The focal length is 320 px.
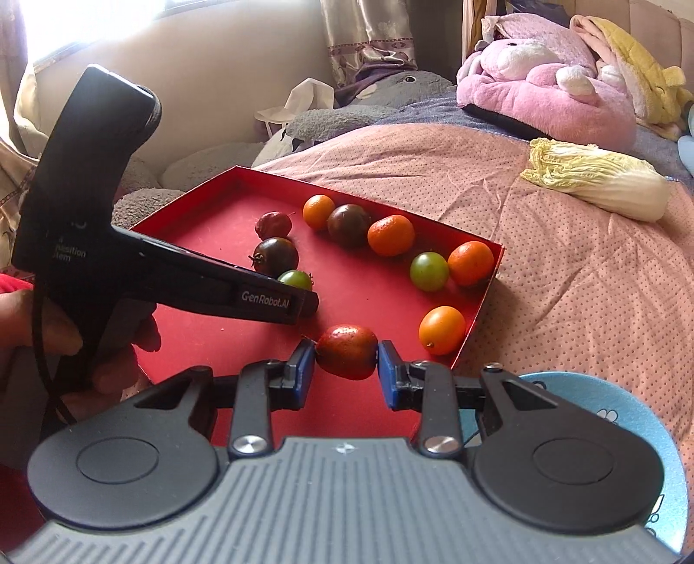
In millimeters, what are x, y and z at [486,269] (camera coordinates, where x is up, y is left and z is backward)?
(1, -108, -233)

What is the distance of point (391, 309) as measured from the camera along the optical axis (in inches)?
9.49

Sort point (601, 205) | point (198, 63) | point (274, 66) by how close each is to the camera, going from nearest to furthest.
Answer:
point (601, 205) → point (198, 63) → point (274, 66)

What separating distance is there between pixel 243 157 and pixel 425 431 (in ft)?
3.765

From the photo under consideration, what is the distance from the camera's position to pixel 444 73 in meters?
1.617

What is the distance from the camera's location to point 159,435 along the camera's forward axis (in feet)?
0.173

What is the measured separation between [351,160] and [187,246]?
0.798ft

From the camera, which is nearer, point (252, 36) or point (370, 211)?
point (370, 211)

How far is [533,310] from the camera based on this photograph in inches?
8.87

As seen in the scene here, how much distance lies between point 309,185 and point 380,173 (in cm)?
10.6

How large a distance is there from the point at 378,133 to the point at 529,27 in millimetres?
938

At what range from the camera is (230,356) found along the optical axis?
21.9 centimetres

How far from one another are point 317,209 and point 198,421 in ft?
0.853

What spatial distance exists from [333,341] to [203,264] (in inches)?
2.37

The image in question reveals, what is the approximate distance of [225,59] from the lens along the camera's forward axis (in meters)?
1.034

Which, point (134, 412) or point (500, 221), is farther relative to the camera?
point (500, 221)

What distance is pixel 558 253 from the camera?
264 mm

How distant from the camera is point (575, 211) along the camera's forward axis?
29.7 cm

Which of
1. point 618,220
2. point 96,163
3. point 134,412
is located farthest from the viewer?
point 618,220

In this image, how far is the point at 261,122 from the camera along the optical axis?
1.261m

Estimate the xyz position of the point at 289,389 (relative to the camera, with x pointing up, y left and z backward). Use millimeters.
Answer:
(-35, 17, -91)

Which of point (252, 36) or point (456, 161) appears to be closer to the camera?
point (456, 161)

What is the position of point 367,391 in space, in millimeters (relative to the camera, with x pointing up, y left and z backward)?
(-75, -13, -194)
